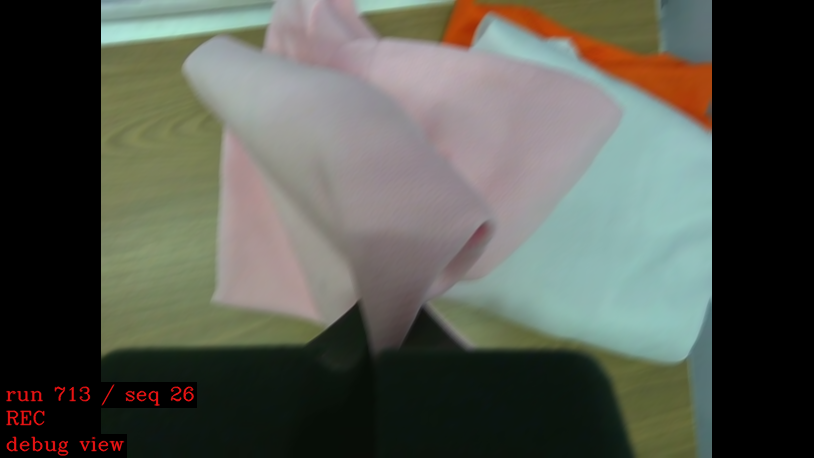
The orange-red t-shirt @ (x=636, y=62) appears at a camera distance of 30 centimeters.
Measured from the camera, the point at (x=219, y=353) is 3 centimeters away.
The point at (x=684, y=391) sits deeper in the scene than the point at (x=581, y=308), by 9 centimeters.
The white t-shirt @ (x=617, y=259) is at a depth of 26 centimeters.
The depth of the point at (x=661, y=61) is 30 centimeters.
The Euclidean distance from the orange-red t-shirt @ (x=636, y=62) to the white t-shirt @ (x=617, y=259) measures 17 centimeters.
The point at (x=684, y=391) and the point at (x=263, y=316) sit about 39 centimeters from each other.
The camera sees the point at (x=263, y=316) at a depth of 28 centimeters.
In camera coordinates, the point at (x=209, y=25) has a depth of 26 centimeters.
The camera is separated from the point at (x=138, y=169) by 26 centimeters.
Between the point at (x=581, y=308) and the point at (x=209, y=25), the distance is 33 centimeters.
